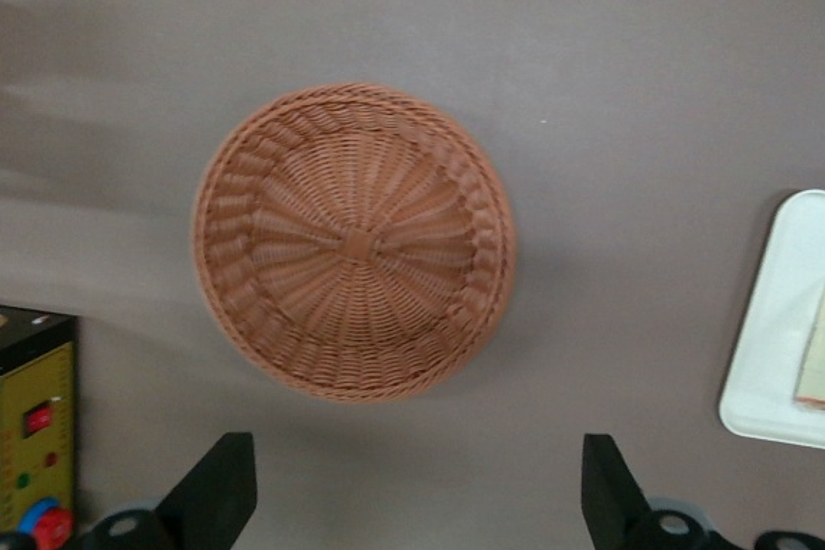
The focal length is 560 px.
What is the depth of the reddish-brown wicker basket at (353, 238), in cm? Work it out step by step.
True size ~ 28.7 cm
Edges: (328, 86), (380, 399)
Apparent size = sqrt((380 - 328)**2 + (399 - 86)**2) = 317 px
Depth = focal length * true size / apparent size = 560 * 28.7 / 317 = 50.7 cm
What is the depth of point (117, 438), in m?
0.597
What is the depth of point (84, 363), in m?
0.579
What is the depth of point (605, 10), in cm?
51.0
